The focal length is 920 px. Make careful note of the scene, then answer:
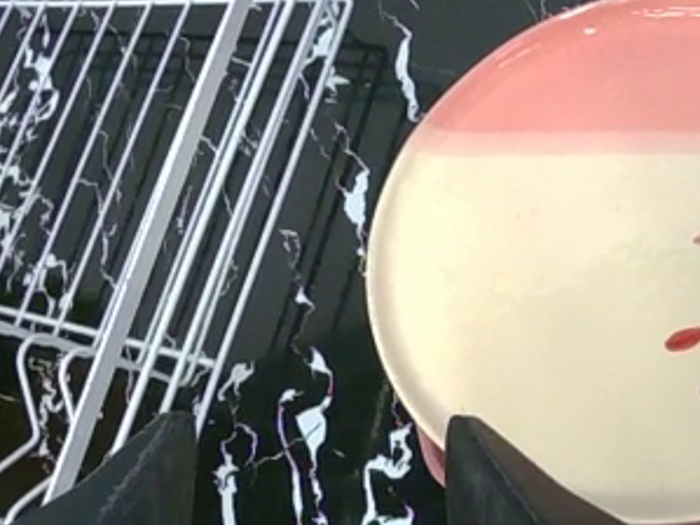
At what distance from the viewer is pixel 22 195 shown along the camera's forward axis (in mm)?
538

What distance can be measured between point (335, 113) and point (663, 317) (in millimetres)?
205

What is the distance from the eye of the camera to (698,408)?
306 millimetres

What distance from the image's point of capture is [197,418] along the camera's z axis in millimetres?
431

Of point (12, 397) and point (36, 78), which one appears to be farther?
point (36, 78)

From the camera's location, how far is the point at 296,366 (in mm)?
419

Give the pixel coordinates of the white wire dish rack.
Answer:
[195, 97]

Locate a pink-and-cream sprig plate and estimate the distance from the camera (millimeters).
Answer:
(670, 261), 329 millimeters

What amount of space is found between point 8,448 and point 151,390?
0.302ft

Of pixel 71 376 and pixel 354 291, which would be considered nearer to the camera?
pixel 354 291

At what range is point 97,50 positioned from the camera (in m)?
0.557

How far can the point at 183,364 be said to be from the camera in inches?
17.42

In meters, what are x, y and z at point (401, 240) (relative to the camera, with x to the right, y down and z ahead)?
(0.021, -0.009, 0.377)

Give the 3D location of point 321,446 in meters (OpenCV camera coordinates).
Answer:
(-0.013, 0.081, 0.399)

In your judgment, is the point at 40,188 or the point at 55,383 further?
the point at 40,188

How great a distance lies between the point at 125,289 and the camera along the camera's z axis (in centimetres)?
32.6

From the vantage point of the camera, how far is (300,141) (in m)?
0.465

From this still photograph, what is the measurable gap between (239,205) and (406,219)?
11.5 cm

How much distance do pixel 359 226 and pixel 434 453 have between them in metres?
0.128
